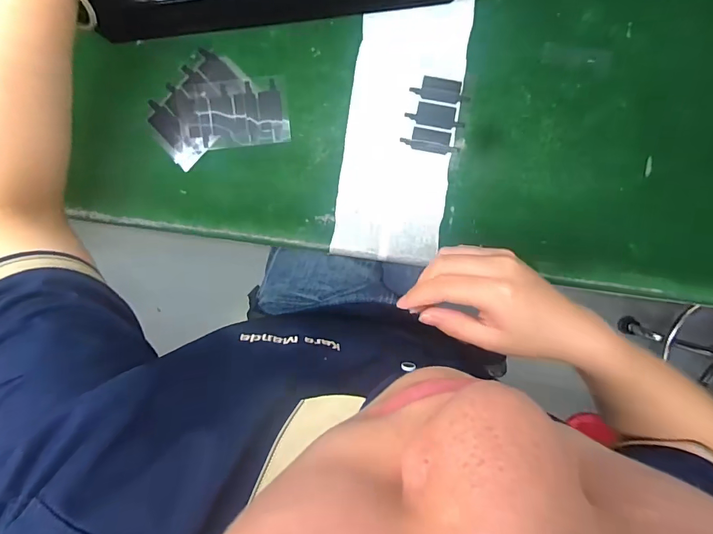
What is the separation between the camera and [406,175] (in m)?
0.355

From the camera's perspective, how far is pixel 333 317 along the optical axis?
1.187ft

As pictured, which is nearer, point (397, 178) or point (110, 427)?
point (110, 427)

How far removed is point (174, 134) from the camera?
360 mm

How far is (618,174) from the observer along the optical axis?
13.49 inches

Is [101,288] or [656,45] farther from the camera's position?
[656,45]

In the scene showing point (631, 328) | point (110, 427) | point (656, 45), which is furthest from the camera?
point (631, 328)

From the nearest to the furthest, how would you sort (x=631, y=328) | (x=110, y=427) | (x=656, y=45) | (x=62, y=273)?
(x=110, y=427)
(x=62, y=273)
(x=656, y=45)
(x=631, y=328)

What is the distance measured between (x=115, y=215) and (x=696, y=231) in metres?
0.506

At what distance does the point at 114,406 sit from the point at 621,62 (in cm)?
43.0

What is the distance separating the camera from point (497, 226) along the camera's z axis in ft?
1.155

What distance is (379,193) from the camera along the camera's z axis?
35.5 centimetres

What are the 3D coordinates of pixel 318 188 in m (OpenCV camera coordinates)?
(-0.033, -0.069, 0.356)

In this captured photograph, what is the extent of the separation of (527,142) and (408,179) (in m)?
0.103

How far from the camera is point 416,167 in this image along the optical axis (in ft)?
1.159

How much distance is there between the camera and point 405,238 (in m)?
0.358

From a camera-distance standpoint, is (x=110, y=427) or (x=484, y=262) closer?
(x=110, y=427)

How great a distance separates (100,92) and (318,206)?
0.714 feet

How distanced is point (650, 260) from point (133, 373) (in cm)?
39.2

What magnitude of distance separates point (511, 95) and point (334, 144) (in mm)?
153

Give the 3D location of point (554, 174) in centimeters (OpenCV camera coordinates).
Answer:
(16.7, -7.8, 34.6)

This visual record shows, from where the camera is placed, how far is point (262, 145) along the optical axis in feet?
1.158

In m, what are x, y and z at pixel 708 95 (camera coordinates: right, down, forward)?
(0.286, -0.139, 0.332)
